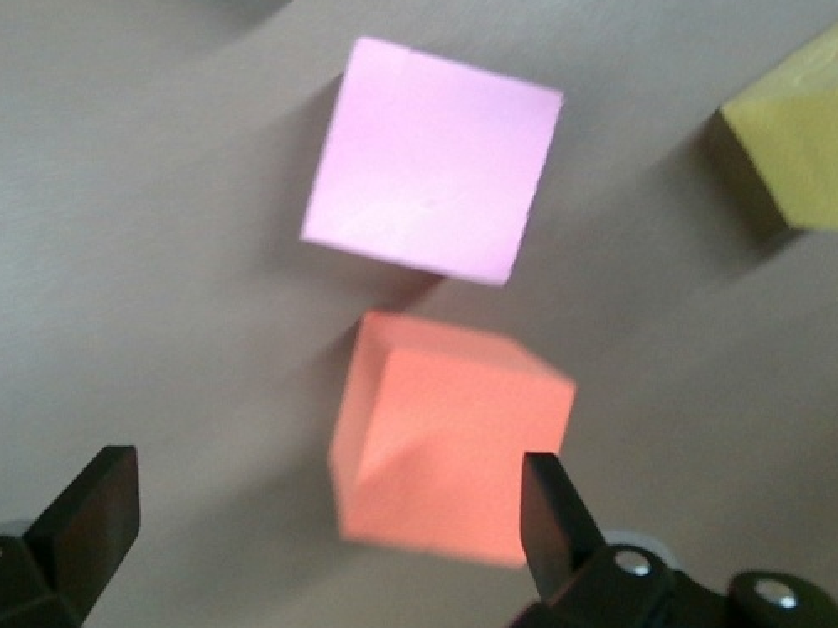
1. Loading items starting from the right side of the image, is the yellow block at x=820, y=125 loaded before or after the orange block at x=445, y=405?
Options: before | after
before
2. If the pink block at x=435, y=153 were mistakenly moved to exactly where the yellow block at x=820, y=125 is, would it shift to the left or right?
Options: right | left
right
